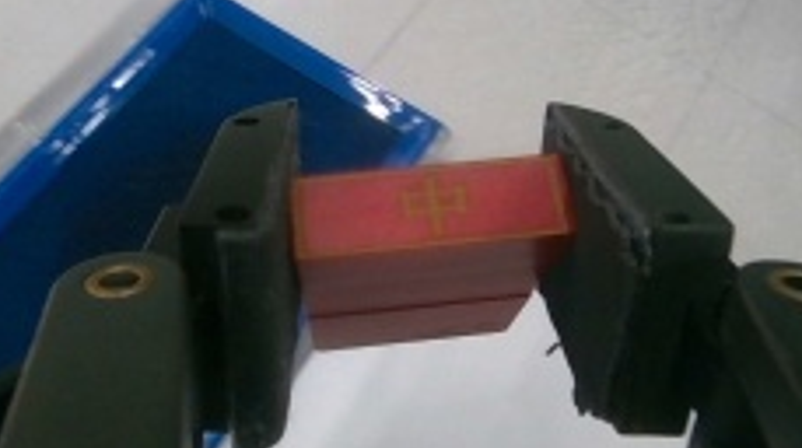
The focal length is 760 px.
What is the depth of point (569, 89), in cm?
24.2
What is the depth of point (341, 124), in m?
0.208
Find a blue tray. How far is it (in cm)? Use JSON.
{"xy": [61, 239], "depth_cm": 18.3}
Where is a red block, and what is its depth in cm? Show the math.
Position in the image: (432, 204)
Edges: (299, 264), (561, 240)
Size in pixels = √((561 - 299)² + (264 - 240)²) = 263 px
Physical size ≈ 3.4 cm
Distance = focal length × physical size / size in pixels = 760 × 3.4 / 263 = 9.8 cm
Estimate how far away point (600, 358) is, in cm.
9.1
